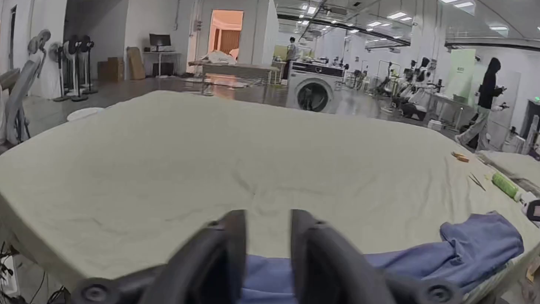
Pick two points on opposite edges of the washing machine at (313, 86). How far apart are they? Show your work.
True size ~ 60.1 cm
Edges: (288, 83), (340, 90)
Apparent size = sqrt((340 - 288)**2 + (90 - 83)**2) = 52 px
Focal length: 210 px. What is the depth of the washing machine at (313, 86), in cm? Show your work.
Depth = focal length * true size / apparent size = 210 * 60.1 / 52 = 242.7 cm
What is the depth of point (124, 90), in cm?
368.4
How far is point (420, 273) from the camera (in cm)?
23.9
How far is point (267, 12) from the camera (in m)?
6.508
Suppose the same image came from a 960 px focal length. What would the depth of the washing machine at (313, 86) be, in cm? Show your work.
Depth = focal length * true size / apparent size = 960 * 60.1 / 52 = 1109.5 cm
